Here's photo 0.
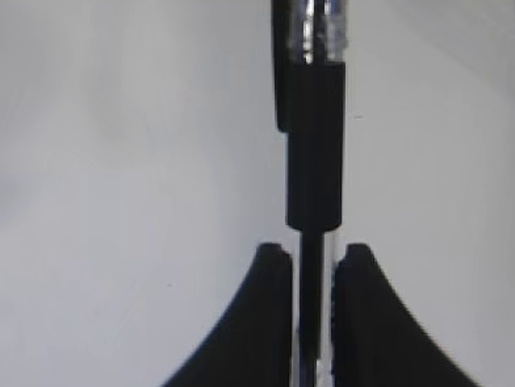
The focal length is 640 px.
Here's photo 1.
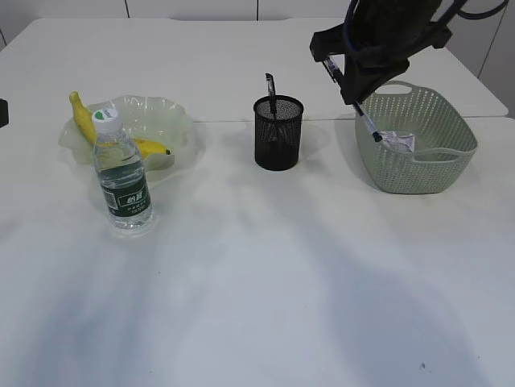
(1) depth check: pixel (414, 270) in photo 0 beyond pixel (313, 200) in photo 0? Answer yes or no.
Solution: yes
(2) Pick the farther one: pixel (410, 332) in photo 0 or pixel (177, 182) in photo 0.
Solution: pixel (177, 182) in photo 0
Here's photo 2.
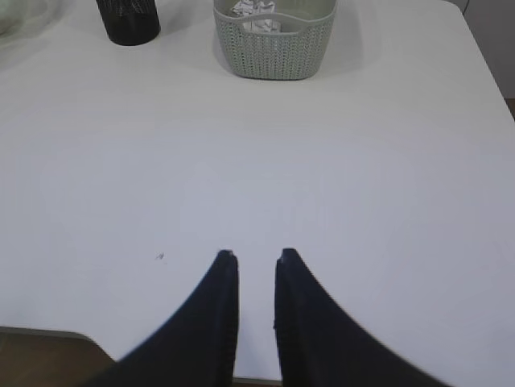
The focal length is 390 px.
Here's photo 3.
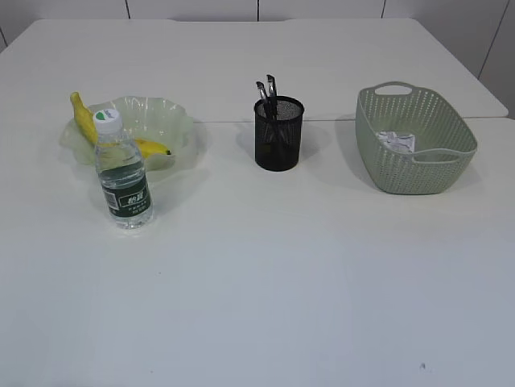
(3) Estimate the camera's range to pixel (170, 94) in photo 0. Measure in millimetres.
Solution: 336 mm
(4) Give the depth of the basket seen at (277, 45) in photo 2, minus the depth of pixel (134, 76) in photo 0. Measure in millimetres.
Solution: 138 mm
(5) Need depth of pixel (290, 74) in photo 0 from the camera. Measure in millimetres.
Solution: 100 mm
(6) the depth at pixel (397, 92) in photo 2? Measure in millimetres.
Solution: 510 mm
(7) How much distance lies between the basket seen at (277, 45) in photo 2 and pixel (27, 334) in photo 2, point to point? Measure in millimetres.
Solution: 391 mm
